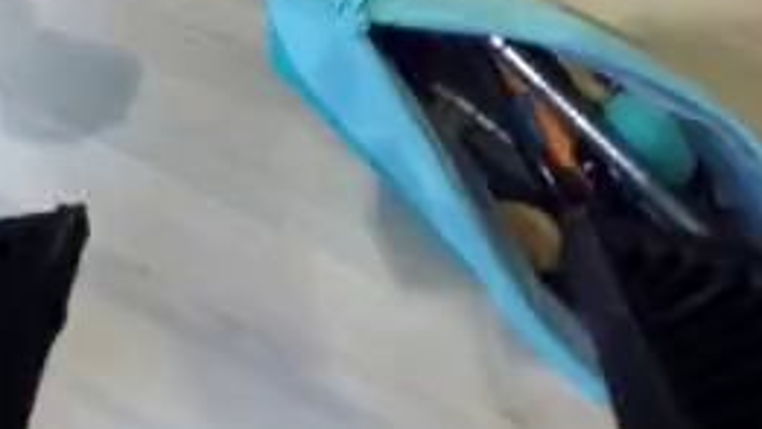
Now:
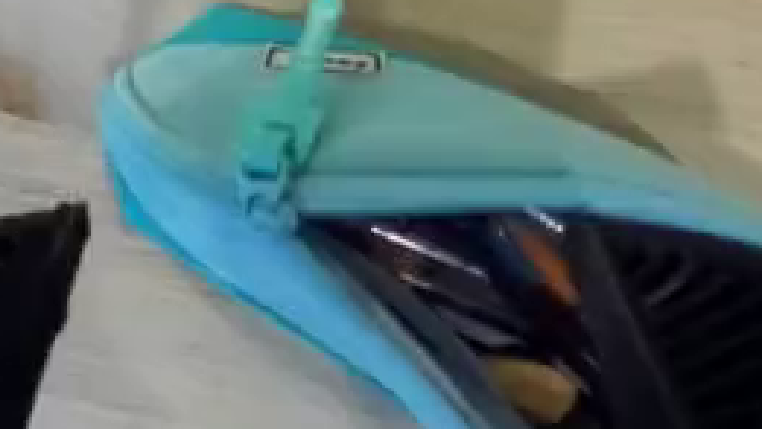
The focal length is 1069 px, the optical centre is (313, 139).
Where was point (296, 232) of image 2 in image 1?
[367, 32]
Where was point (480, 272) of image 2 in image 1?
[507, 138]
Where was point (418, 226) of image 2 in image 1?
[467, 87]
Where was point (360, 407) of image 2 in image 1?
[408, 242]
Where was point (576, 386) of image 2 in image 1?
[560, 234]
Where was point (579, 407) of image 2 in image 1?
[562, 254]
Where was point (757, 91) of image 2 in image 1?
[753, 56]
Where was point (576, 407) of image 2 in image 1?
[559, 254]
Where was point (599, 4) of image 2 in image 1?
out of view
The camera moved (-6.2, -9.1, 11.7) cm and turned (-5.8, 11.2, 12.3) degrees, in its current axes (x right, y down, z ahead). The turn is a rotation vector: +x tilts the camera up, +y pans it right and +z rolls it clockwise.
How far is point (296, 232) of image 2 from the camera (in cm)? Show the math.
In image 1: (367, 32)
Lens distortion: small
Without the rotation = (367, 32) rotated by (5.8, -11.2, -12.3) degrees = (121, -67)
Parallax in y = -67 − 232 = -299 px
Pixels from centre = -67 − 139 = -206 px
Depth = (focal length × move down − pixels from centre × move ahead) ÷ parallax = (1069 × (-9.1) − (-206) × 11.7) ÷ (-299) = (-9727.9 − (-2410.2)) ÷ (-299) = -7317.7 ÷ (-299) = 24.5 cm
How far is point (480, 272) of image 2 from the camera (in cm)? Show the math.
In image 1: (507, 138)
Lens distortion: small
Without the rotation = (507, 138) rotated by (5.8, -11.2, -12.3) degrees = (282, 12)
Parallax in y = 12 − 272 = -260 px
Pixels from centre = 12 − 139 = -127 px
Depth = (focal length × move down − pixels from centre × move ahead) ÷ parallax = (1069 × (-9.1) − (-127) × 11.7) ÷ (-260) = (-9727.9 − (-1485.9)) ÷ (-260) = -8242 ÷ (-260) = 31.7 cm
